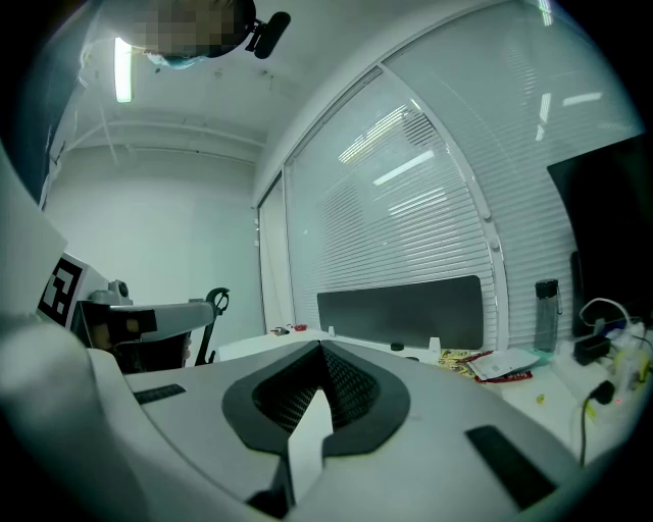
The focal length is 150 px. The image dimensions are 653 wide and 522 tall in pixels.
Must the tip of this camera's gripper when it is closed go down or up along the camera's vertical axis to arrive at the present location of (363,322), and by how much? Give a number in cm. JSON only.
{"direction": "down", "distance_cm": 21.8}

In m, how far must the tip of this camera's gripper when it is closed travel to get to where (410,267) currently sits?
0.548

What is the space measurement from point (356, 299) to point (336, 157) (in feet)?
2.848

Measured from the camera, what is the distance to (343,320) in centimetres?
75.2

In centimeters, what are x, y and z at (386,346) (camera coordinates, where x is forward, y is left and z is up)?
(56.1, -25.3, -34.3)

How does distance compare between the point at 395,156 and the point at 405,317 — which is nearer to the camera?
the point at 405,317

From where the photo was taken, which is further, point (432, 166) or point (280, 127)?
point (280, 127)

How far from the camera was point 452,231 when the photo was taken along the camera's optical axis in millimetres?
425

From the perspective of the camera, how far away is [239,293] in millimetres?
1704

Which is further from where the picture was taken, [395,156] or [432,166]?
[395,156]

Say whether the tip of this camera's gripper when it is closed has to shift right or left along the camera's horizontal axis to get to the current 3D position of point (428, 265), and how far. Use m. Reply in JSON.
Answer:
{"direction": "right", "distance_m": 0.376}

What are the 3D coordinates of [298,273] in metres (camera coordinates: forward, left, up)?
(1.158, 0.197, -0.085)

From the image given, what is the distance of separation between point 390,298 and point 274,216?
1.659 metres

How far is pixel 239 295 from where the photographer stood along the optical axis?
1.699 m

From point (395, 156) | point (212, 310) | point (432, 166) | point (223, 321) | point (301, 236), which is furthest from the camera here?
point (223, 321)

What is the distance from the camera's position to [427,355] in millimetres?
412

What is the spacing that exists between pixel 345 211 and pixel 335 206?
9.5 centimetres

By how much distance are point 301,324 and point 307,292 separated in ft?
0.892

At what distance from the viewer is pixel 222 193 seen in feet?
5.899

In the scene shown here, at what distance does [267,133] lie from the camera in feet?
6.278

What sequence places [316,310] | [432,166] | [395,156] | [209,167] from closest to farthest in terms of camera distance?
[432,166], [395,156], [316,310], [209,167]

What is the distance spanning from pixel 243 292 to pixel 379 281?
166.4 centimetres

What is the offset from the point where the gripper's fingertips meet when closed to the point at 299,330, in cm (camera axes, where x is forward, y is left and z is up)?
(86.8, 15.9, -40.4)

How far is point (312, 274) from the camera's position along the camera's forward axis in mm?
1014

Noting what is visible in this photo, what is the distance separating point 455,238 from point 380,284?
345 millimetres

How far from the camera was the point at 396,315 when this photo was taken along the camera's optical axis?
54.0cm

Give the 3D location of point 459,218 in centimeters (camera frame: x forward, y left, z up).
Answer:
(40.4, -44.9, 14.6)
